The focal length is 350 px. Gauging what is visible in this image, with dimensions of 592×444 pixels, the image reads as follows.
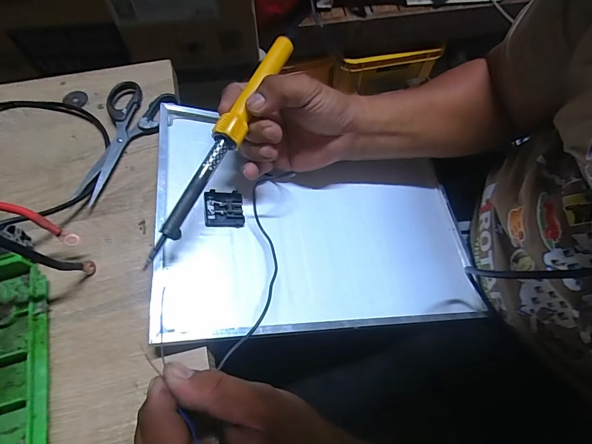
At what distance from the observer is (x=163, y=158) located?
1.043ft

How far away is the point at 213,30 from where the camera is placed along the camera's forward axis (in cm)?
53.9

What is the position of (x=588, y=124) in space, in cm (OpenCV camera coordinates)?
(21.8, -7.3, 25.8)

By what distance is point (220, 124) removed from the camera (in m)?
0.277

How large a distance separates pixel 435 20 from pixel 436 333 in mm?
987

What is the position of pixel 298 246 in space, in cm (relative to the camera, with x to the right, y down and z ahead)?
(0.2, 2.5, 34.5)

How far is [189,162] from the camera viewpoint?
33.8 centimetres

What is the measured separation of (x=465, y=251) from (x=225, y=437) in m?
0.352

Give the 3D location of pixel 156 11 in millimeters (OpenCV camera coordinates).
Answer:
(-202, -306, 501)

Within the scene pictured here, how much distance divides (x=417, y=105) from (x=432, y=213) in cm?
13.9

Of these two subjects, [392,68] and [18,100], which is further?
[392,68]

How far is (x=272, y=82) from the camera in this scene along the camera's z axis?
0.286m

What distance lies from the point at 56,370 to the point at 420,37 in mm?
1187

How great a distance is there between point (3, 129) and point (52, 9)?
23.8 centimetres

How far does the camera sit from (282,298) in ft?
0.999

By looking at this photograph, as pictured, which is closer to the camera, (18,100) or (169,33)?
(18,100)

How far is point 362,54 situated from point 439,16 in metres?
0.231

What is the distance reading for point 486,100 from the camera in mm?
382

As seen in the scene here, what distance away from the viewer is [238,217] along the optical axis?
1.058ft

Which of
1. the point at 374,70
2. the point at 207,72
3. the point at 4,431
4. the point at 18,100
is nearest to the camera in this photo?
the point at 4,431

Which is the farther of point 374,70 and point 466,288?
point 374,70

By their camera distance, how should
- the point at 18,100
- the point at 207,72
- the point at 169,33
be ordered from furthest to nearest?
the point at 207,72 > the point at 169,33 > the point at 18,100

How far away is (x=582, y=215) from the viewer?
0.958 feet
